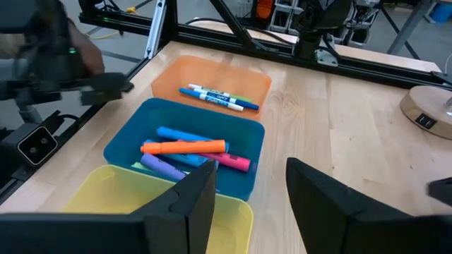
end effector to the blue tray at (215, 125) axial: 235 millimeters
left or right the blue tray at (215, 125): left
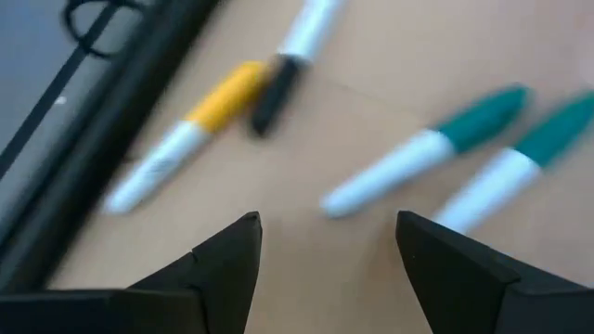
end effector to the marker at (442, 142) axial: 17 millimeters
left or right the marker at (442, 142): right
